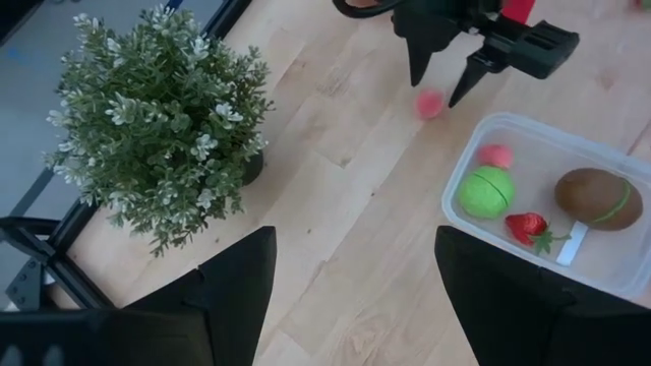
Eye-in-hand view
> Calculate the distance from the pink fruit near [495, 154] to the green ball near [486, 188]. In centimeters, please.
Best guess: 4.5 cm.
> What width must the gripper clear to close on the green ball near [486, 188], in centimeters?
My estimate is 5.4 cm.
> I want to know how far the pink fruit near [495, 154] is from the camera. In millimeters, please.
I'd say 335 mm.
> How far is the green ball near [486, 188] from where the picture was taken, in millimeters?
Roughly 315 mm.
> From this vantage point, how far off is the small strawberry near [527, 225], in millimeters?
312 mm.
